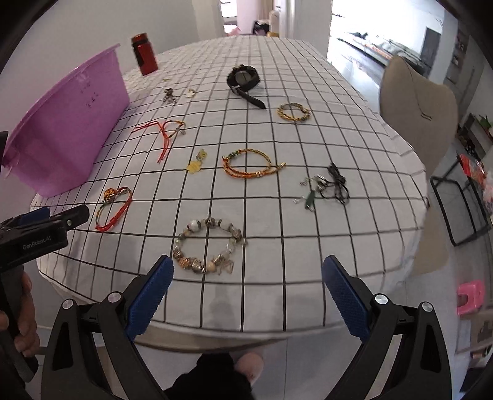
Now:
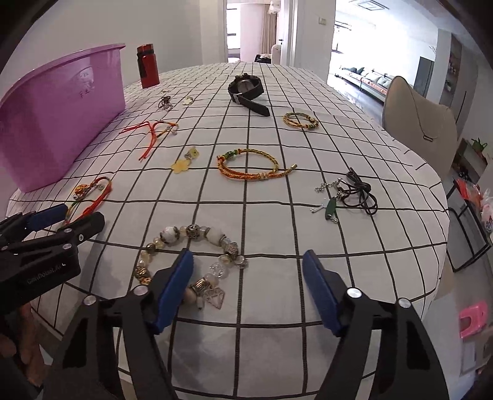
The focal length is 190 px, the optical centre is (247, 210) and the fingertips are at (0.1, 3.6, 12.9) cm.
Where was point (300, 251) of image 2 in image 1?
[284, 233]
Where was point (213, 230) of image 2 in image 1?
[223, 220]
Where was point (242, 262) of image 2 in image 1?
[244, 242]
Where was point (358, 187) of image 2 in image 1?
[335, 181]
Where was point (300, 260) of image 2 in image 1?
[284, 240]
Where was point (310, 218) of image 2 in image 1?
[293, 208]
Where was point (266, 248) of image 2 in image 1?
[261, 231]
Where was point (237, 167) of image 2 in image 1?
[239, 166]
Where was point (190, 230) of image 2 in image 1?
[208, 222]
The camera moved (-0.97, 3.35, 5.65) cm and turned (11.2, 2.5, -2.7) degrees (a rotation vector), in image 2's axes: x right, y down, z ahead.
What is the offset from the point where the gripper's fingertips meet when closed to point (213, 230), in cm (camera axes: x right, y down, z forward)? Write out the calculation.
Match in image 1: (223, 220)
Lens distortion: small
Corrected for the turn = (223, 220) rotated by (-11.2, -2.5, 2.7) degrees = (212, 257)
Disparity in y = 257 - 230 = 27 px
Pixels from centre = 257 - 210 = 47 px
Depth = (focal length * move down - pixels from centre * move ahead) / disparity = (190 * 3.35 - 47 * 5.65) / 27 = (636.5 - 265.55) / 27 = 370.95 / 27 = 13.7 cm
Right of the camera = (x - centre x) * depth / focal length = (213 - 247) * 13.7 / 190 = -2.5 cm
Down from the camera = (y - centre y) * depth / focal length = (230 - 210) * 13.7 / 190 = 1.4 cm
Offset = (right, down, depth) - fingertips = (-2.5, 1.4, 13.7) - (0.1, 3.6, 12.9) = (-2.6, -2.2, 0.8) cm
Between the fingers? no
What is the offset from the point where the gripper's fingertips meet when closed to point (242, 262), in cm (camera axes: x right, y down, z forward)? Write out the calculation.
Match in image 1: (244, 242)
Lens distortion: small
Corrected for the turn = (244, 242) rotated by (-11.2, -2.5, 2.7) degrees = (233, 282)
Disparity in y = 282 - 262 = 20 px
Pixels from centre = 282 - 210 = 72 px
Depth = (focal length * move down - pixels from centre * move ahead) / disparity = (190 * 3.35 - 72 * 5.65) / 20 = (636.5 - 406.8) / 20 = 229.7 / 20 = 11.5 cm
Right of the camera = (x - centre x) * depth / focal length = (242 - 247) * 11.5 / 190 = -0.3 cm
Down from the camera = (y - centre y) * depth / focal length = (262 - 210) * 11.5 / 190 = 3.1 cm
Offset = (right, down, depth) - fingertips = (-0.3, 3.1, 11.5) - (0.1, 3.6, 12.9) = (-0.4, -0.5, -1.4) cm
Between the fingers? yes
